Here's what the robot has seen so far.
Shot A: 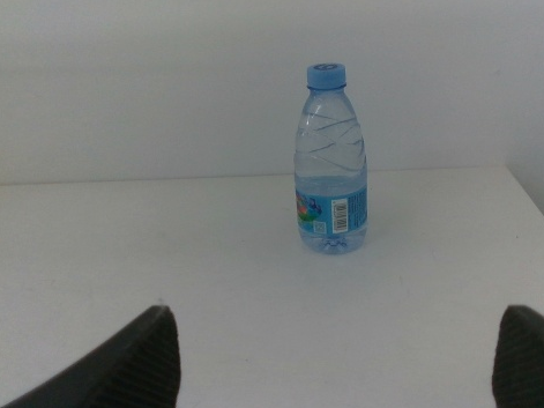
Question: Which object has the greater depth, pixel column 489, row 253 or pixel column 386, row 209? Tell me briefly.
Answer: Pixel column 386, row 209 is deeper.

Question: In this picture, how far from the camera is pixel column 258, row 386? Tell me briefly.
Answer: I'd say 343 mm.

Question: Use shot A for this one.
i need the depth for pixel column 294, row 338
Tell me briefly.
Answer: 382 mm from the camera.

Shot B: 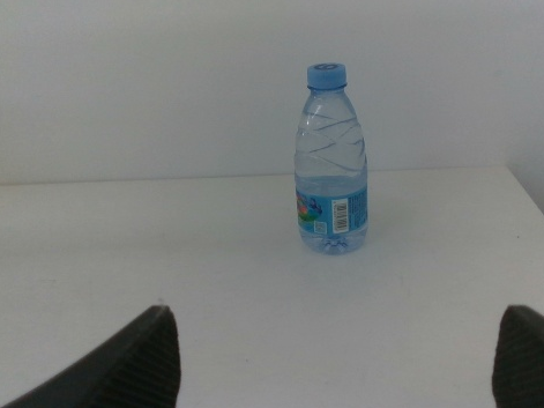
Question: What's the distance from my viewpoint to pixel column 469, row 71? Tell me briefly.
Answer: I'd say 565 mm.

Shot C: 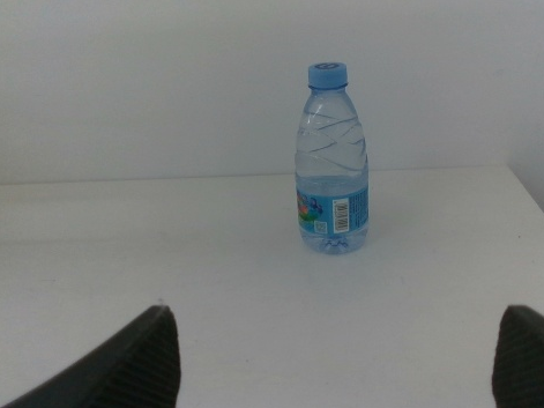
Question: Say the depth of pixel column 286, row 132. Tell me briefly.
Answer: 625 mm.

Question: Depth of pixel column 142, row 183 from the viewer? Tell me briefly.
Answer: Roughly 659 mm.

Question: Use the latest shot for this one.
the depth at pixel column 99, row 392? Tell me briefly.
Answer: The camera is 82 mm from pixel column 99, row 392.

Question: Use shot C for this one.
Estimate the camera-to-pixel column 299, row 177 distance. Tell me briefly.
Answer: Roughly 456 mm.

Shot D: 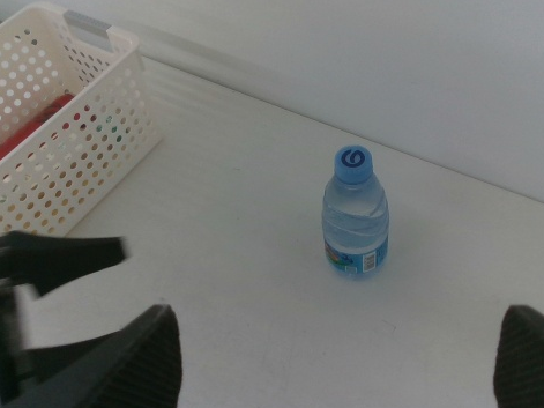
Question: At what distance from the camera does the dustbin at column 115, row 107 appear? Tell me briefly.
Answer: Roughly 604 mm.

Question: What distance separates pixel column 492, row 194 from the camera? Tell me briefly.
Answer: Its depth is about 598 mm.

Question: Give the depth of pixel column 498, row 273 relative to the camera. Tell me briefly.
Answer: Estimated at 538 mm.

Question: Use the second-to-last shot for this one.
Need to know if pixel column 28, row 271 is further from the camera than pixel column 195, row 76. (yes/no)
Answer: No

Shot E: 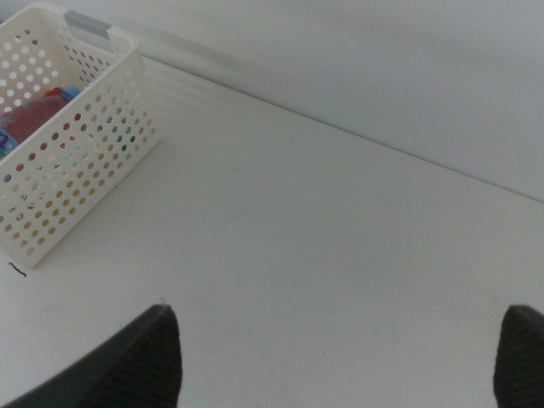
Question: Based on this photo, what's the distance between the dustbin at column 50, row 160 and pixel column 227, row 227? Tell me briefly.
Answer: I'd say 199 mm.

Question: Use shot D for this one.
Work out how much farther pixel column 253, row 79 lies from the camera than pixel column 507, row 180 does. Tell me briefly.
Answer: 148 mm, approximately.

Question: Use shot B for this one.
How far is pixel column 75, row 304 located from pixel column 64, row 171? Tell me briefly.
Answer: Around 291 mm, point to point.

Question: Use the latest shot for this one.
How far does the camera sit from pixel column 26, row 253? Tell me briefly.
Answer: Pixel column 26, row 253 sits about 587 mm away.

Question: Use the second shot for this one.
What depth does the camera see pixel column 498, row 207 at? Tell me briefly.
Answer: That's 531 mm.

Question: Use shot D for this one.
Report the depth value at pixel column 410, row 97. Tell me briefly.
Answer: That's 574 mm.

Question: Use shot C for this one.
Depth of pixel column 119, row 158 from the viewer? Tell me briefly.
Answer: I'd estimate 669 mm.

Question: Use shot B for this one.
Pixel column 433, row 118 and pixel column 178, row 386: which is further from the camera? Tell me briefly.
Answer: Pixel column 433, row 118 is deeper.

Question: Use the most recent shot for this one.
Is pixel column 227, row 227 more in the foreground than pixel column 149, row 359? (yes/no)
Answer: No

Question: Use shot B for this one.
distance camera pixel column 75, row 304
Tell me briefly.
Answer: About 443 mm from the camera.

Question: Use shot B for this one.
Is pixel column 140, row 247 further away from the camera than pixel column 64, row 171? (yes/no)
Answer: No

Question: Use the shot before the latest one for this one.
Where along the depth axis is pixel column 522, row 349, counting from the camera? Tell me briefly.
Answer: Pixel column 522, row 349 sits about 101 mm away.

